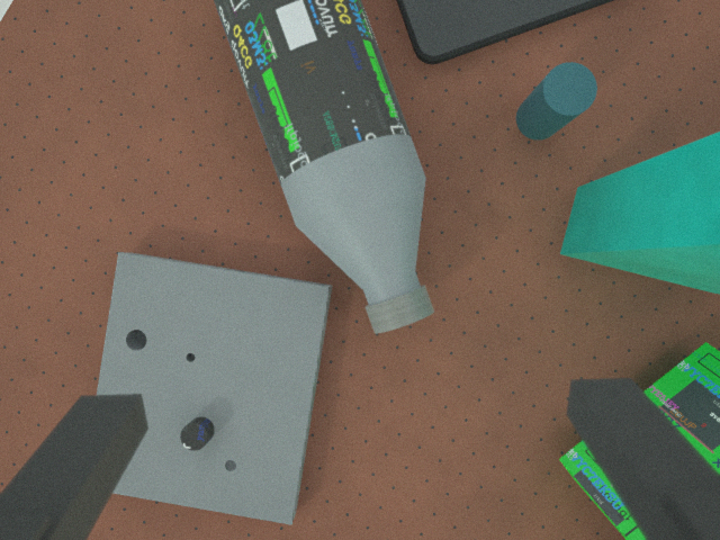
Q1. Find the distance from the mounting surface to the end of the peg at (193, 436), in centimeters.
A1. 1.1 cm.

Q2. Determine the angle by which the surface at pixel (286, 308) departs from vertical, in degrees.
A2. 90 degrees.

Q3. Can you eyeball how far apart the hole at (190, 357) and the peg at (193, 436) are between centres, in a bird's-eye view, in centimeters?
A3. 3.8 cm.

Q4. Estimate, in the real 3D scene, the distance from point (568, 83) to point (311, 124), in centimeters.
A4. 11.5 cm.

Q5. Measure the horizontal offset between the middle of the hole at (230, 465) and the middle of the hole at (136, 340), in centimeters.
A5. 8.1 cm.

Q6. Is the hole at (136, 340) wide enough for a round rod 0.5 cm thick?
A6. Yes.

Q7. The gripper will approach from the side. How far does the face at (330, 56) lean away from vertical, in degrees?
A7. 75 degrees.

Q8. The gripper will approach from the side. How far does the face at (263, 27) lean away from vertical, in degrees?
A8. 66 degrees.

